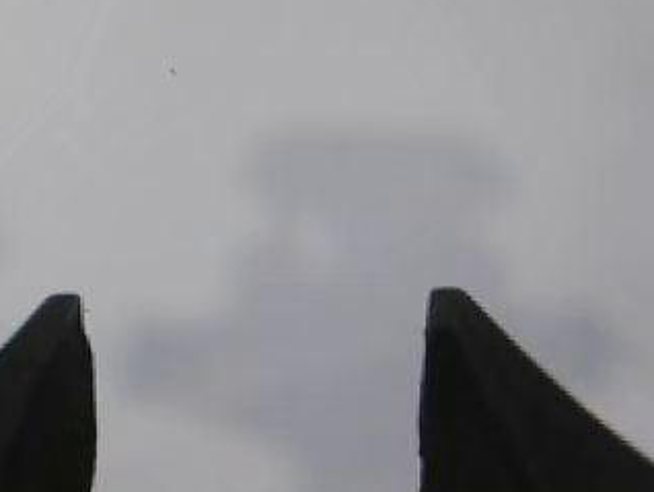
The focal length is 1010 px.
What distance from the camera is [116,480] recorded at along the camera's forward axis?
0.342 m

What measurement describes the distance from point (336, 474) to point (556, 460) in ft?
0.920

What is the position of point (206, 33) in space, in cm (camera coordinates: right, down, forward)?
(-5.3, -9.4, 43.9)

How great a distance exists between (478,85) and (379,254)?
4.06 inches

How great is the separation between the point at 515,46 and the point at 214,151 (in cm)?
15.6

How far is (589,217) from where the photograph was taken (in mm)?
432

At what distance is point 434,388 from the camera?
0.112 m

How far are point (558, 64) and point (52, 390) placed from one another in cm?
40.8

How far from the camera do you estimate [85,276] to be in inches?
14.71

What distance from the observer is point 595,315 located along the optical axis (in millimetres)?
409

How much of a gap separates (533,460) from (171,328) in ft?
0.970

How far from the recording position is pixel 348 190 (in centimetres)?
41.4

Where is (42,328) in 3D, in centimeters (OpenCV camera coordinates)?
(-3.0, 0.9, 10.6)

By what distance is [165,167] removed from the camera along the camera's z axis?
0.402m

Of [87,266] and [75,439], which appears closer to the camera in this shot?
[75,439]

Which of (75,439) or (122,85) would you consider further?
(122,85)

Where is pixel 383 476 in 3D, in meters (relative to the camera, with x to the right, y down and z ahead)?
(0.019, 0.079, 0.361)

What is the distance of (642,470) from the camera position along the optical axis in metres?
0.085

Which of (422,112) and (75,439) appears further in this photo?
(422,112)

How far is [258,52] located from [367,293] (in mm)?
122

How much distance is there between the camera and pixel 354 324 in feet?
1.267
